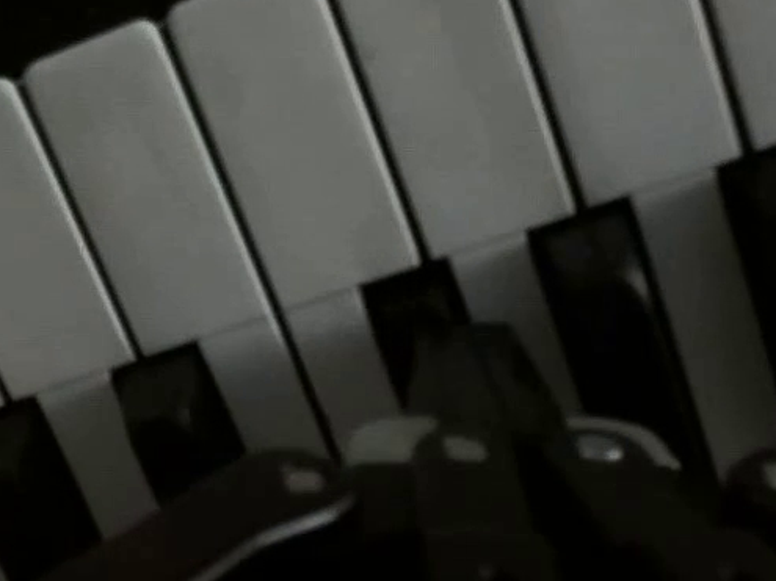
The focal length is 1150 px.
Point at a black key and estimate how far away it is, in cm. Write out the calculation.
Pixel: (413, 303)
Edge pixels: (376, 345), (468, 313)
Size in the image = √((468 − 376)² + (345 − 313)²) = 97 px
Real size ≈ 1.5 cm
Depth = focal length × real size / size in the image = 1150 × 1.5 / 97 = 17.8 cm
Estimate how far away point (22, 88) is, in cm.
17.2
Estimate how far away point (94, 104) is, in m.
0.17
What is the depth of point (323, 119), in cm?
16.6
